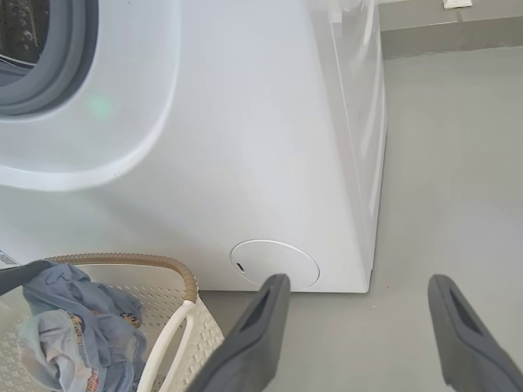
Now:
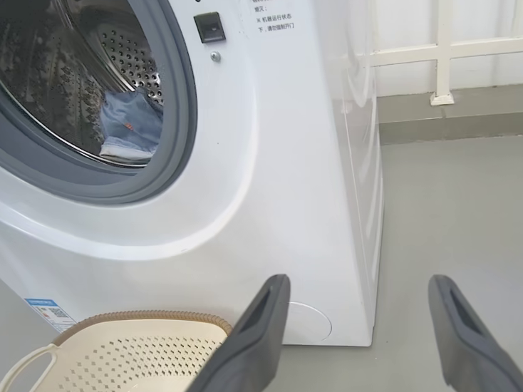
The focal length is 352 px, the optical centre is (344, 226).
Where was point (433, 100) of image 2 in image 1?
[447, 2]
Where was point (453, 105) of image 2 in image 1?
[471, 8]
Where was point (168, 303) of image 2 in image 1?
[120, 245]
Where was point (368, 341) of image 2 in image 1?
[364, 287]
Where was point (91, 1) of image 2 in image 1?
out of view
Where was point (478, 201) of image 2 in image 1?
[499, 121]
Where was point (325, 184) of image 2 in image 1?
[294, 63]
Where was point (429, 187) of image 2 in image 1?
[440, 106]
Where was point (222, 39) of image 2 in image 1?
out of view
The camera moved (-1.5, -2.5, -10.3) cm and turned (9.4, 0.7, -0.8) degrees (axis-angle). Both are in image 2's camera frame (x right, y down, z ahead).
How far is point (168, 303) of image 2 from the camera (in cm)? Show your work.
In image 1: (120, 245)
Lens distortion: small
With the camera's turn undone = (120, 245) rotated by (-9.4, -0.7, 0.8) degrees = (108, 301)
Disparity in x = 108 − 168 = -60 px
Pixels from centre = 108 − 344 = -236 px
Depth = (focal length × move right − pixels from centre × move ahead) / disparity = (352 × (-1.5) − (-236) × (-10.3)) / (-60) = (-528 − 2430.8) / (-60) = -2958.8 / (-60) = 49.3 cm
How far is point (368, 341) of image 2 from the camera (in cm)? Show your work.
In image 1: (364, 287)
Lens distortion: small
With the camera's turn undone = (364, 287) rotated by (-9.4, -0.7, 0.8) degrees = (359, 349)
Disparity in x = 359 − 368 = -9 px, too small to triangulate
Depth ≈ 49.4 cm
